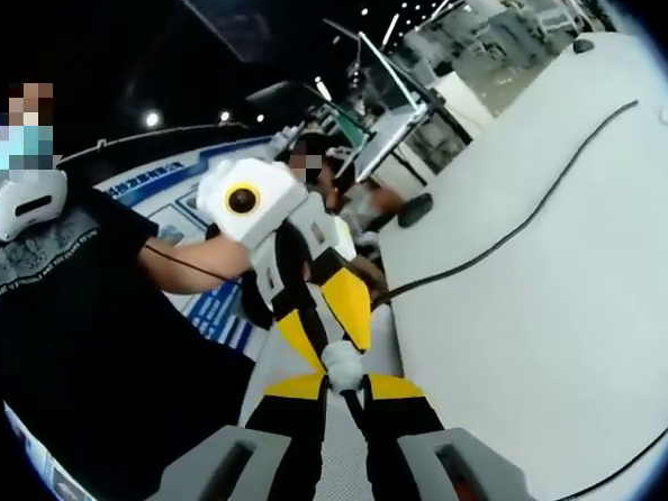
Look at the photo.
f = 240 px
the camera and pixel x=341, y=456 less than 89 millimetres apart? Yes or no?
no
Please verify whether the lens is less than 500 millimetres from pixel x=336, y=447. Yes or no?
yes
Tell me the depth offset from pixel x=487, y=424 to pixel x=262, y=125.
Something like 3693 millimetres.
Tell me how far into the scene pixel x=186, y=140 sits, measured from the camera.
Roughly 2328 millimetres.
What is the depth value of pixel x=483, y=281?
I'd estimate 254 millimetres.
need distance pixel x=341, y=456 to pixel x=502, y=197
Looks like 424 millimetres.
What's the camera's distance to pixel x=502, y=197?
That's 304 millimetres.
Can you estimate how far pixel x=336, y=447 is from pixel x=262, y=125?
approx 4628 millimetres
